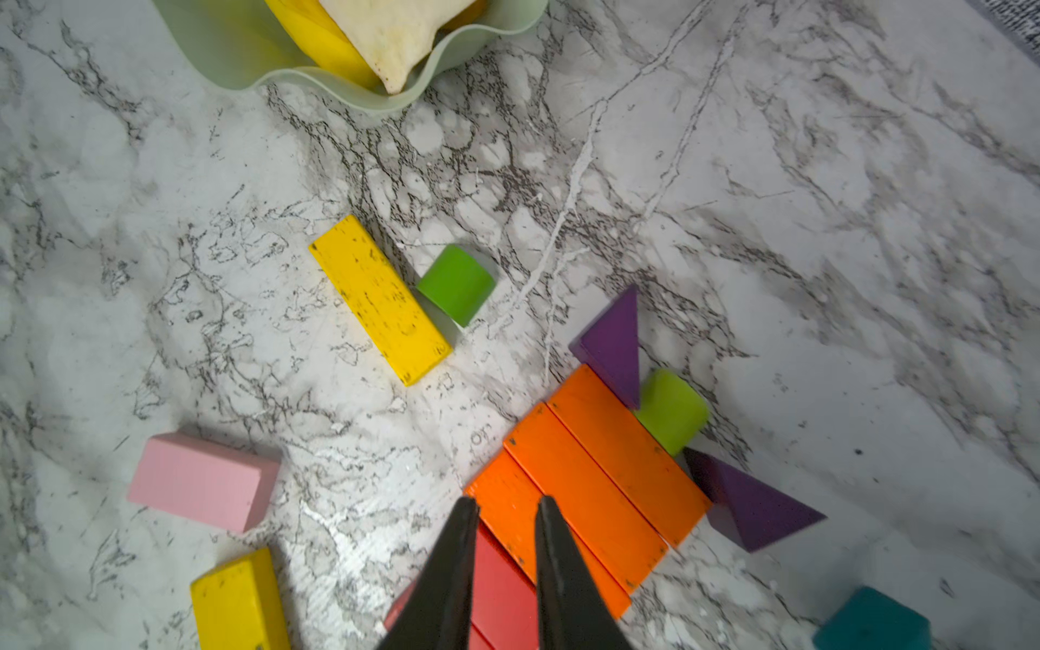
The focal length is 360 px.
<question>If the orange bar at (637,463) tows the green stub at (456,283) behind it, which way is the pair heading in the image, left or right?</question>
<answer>right</answer>
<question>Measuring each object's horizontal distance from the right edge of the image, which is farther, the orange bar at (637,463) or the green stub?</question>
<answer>the green stub</answer>
